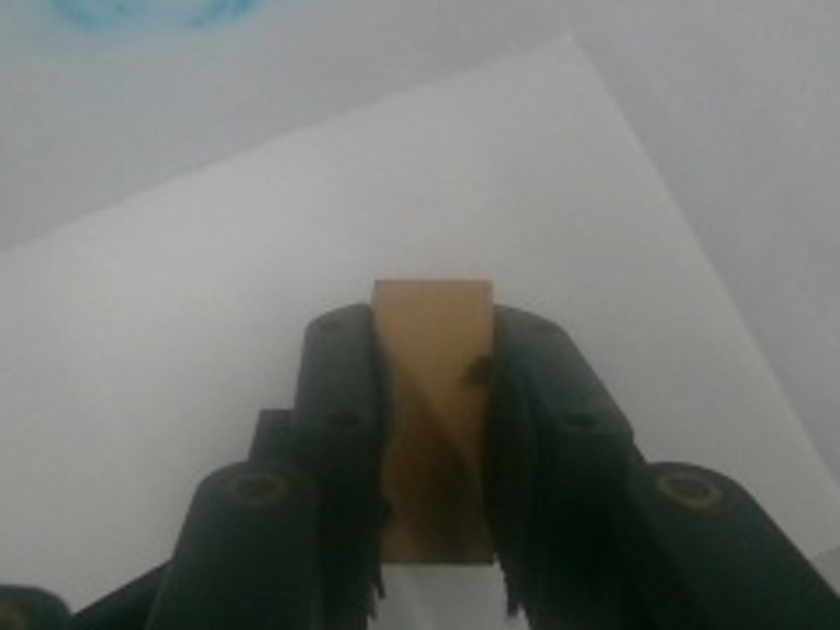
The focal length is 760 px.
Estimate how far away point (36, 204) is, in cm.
13.6
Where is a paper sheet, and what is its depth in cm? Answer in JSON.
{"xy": [29, 400], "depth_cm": 12.7}
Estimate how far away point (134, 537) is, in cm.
12.1
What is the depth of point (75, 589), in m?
0.119
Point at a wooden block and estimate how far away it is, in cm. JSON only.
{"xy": [432, 313], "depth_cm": 9.8}
